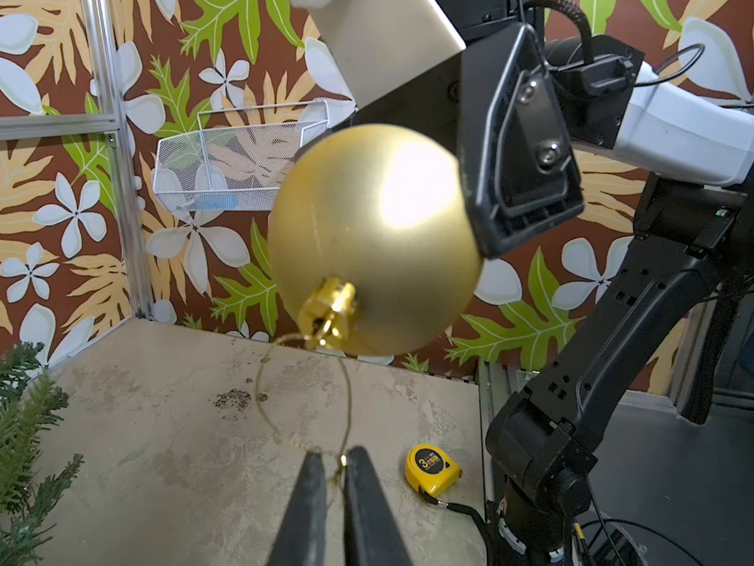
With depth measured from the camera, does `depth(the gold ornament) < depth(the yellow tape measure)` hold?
yes
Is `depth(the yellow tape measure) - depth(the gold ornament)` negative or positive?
positive
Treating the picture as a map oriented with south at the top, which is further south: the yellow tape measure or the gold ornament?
the gold ornament
